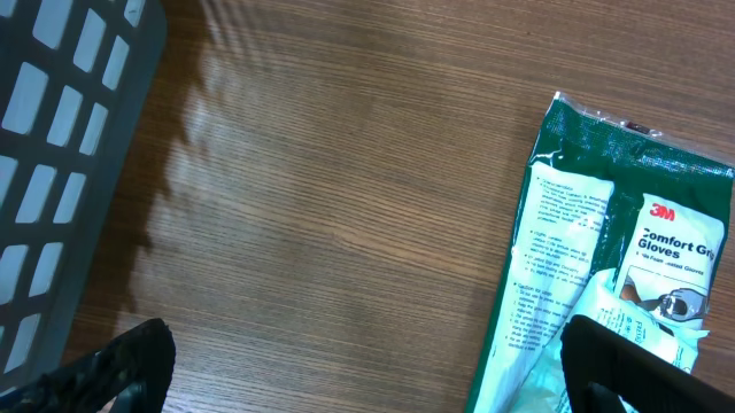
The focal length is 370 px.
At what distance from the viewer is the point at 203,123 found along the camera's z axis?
244 millimetres

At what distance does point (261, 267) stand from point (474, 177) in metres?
0.151

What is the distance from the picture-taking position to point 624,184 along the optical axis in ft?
0.774

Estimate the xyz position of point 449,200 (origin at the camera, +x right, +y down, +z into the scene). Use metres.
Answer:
(0.053, -0.005, 0.245)

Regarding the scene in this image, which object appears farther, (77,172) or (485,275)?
(485,275)

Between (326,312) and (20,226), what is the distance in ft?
0.515

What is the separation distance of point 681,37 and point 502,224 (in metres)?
0.187

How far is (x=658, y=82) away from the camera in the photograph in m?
0.256

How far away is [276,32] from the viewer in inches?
9.90

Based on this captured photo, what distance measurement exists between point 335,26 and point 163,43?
11.5cm

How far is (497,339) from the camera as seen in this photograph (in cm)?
22.3

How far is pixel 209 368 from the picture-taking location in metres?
0.232

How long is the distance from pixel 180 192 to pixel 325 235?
3.86 inches

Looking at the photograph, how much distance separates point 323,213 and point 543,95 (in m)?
0.170

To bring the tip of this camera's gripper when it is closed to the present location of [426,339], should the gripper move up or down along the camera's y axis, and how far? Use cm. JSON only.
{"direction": "down", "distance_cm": 5.0}

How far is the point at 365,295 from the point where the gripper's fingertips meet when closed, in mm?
145

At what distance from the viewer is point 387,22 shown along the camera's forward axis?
0.835 feet

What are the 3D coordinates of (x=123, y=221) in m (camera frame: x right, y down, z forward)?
(-0.157, 0.010, 0.237)

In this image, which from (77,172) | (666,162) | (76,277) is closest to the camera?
(77,172)

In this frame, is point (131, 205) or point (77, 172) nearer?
point (77, 172)

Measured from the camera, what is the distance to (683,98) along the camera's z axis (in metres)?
0.256

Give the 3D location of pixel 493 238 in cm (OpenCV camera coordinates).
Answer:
(8.2, 2.0, 24.4)

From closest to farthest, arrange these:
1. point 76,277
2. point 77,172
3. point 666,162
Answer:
point 77,172, point 76,277, point 666,162

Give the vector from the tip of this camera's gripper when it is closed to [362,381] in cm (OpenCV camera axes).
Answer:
(-0.3, 7.6, 13.9)

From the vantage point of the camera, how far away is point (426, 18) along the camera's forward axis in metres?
0.256

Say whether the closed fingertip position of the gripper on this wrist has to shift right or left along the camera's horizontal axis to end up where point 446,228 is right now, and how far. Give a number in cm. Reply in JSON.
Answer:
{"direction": "right", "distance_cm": 5.2}

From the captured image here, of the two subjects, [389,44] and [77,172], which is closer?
[77,172]
